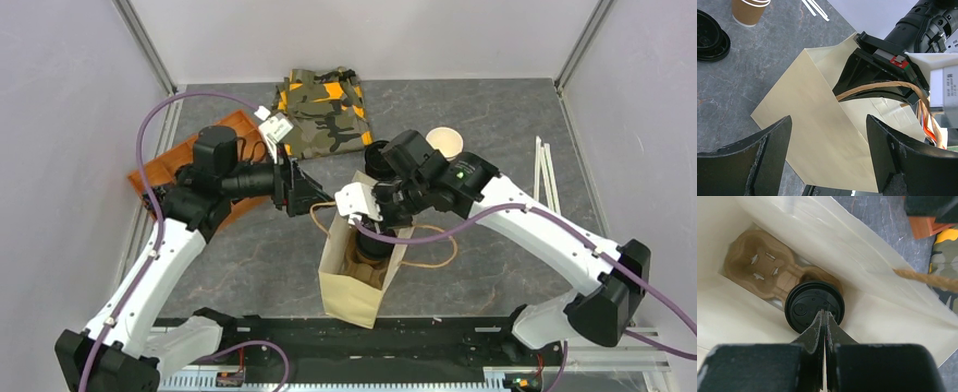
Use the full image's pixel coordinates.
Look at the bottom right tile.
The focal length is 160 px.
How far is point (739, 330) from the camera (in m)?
0.163
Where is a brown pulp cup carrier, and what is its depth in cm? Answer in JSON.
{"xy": [758, 263], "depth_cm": 31.1}
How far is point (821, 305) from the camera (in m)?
0.223
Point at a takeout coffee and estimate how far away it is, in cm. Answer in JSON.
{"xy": [814, 306], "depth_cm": 22.3}
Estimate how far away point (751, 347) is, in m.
0.034
